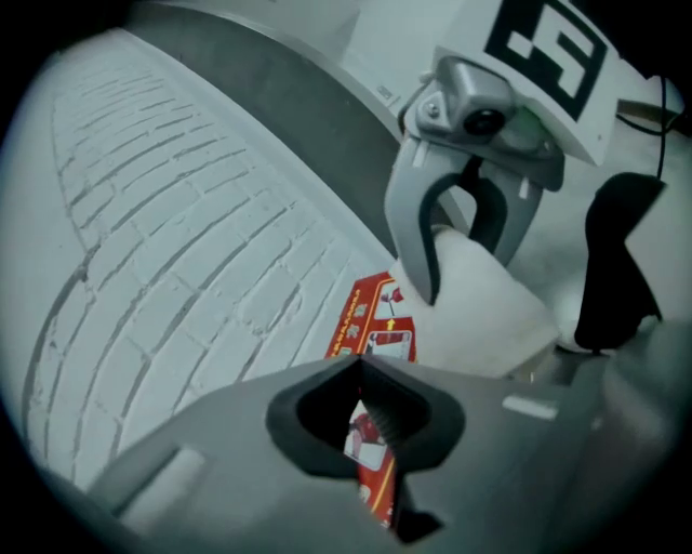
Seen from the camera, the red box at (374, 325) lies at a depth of 211 millimeters.
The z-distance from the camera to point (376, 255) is 466 millimeters.
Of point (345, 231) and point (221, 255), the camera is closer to point (221, 255).
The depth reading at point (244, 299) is 230 millimeters.
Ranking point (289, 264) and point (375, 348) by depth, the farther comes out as point (289, 264).
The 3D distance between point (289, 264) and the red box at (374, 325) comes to 195 millimeters.
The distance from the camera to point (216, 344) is 183 millimeters.
